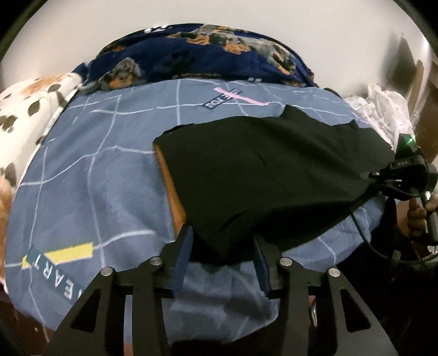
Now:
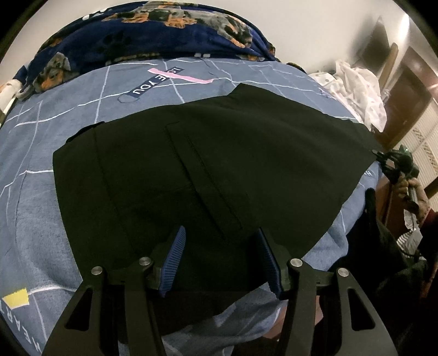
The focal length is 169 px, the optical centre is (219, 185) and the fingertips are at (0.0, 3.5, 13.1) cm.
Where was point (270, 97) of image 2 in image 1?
[312, 120]
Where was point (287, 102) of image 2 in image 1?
[326, 125]
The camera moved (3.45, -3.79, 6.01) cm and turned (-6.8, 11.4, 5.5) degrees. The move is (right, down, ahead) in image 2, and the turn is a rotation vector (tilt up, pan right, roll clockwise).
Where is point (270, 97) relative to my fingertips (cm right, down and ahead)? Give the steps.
In image 1: (312, 120)
Lens distortion: too large to triangulate
Depth by eye ≈ 23.5 cm
Right of the camera ≈ 8.1 cm
Down from the camera ≈ -14.1 cm
From the fingertips = (right, down, depth) - fingertips = (8.1, -14.1, 23.5) - (0.0, 3.5, 13.1) = (8.1, -17.6, 10.4) cm
Between the fingers? no
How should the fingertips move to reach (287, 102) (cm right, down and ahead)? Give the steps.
In image 1: (326, 125)
Lens distortion: too large to triangulate
Depth by eye ≈ 24.3 cm
Right of the camera ≈ 11.5 cm
Down from the camera ≈ -14.0 cm
From the fingertips = (right, down, depth) - fingertips = (11.5, -14.0, 24.3) - (0.0, 3.5, 13.1) = (11.5, -17.5, 11.2) cm
Between the fingers? no
